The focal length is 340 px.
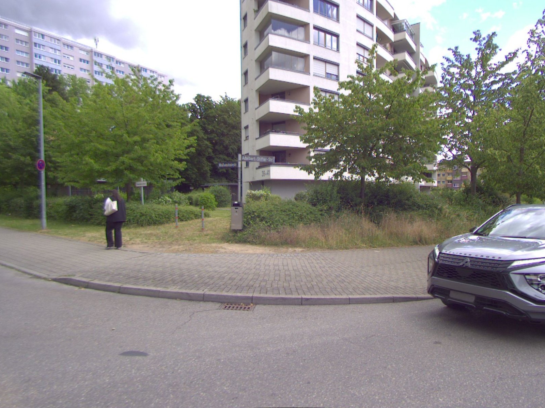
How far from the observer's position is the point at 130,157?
15.8m

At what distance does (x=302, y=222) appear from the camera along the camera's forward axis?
11.2 m

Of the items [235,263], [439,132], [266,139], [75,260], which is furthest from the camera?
[266,139]

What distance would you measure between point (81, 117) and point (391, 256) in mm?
12917

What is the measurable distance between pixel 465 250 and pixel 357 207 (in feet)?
27.6

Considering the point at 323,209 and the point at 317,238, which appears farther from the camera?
the point at 323,209

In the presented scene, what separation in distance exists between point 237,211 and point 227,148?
172ft

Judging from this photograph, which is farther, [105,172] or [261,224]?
[105,172]

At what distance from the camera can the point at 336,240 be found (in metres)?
10.3

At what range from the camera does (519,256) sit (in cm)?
408

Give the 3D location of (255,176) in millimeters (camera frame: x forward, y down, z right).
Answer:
(32290, -2507, -1589)

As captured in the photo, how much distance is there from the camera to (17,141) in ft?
64.6

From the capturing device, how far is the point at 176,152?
59.9 feet

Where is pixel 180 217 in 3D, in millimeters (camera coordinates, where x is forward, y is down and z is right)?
(15848, 621, -4248)

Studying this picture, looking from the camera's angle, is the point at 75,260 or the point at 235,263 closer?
the point at 235,263

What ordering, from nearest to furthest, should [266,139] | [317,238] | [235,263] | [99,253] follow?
1. [235,263]
2. [99,253]
3. [317,238]
4. [266,139]

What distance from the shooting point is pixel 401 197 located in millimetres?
13691

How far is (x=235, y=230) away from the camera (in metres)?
10.6

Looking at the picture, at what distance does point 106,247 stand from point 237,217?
374 centimetres

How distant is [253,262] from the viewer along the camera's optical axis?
24.4ft

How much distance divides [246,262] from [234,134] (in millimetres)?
58690

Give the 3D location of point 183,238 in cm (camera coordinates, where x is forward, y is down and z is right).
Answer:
(1080, 105, -280)

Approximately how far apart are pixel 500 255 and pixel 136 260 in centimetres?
716
